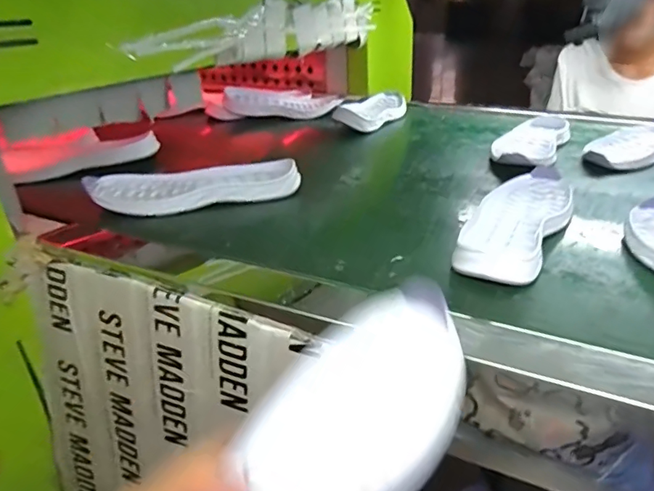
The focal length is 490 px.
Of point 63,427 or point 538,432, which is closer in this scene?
point 63,427

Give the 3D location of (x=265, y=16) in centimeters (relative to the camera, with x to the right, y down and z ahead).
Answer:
(-8.3, -32.4, 69.8)

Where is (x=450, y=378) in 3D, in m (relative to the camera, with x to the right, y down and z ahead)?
(0.064, 0.068, 0.246)

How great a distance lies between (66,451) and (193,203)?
27.3 cm

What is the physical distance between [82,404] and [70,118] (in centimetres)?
28.3

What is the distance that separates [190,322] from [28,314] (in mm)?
190

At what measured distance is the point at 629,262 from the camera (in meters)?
0.388

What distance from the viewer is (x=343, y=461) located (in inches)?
9.50

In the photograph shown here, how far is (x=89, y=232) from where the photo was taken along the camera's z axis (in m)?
0.491

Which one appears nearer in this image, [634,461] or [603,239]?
[603,239]

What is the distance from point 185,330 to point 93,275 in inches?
3.99

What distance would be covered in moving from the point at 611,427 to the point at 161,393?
0.550 metres

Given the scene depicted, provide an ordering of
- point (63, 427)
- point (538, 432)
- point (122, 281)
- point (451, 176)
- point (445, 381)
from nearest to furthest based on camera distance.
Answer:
point (445, 381) < point (122, 281) < point (63, 427) < point (451, 176) < point (538, 432)

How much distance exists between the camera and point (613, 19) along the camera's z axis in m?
1.012

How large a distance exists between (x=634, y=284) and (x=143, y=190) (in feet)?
1.636

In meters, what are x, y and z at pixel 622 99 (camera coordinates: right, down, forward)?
(0.774, -0.383, 1.186)

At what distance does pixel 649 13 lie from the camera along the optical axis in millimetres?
1008

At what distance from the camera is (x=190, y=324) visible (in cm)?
39.1

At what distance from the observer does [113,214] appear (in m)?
0.530

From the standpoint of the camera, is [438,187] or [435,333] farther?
[438,187]

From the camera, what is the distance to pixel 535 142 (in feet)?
2.258

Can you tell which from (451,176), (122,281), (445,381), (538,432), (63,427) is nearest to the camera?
(445,381)

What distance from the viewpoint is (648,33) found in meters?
1.027
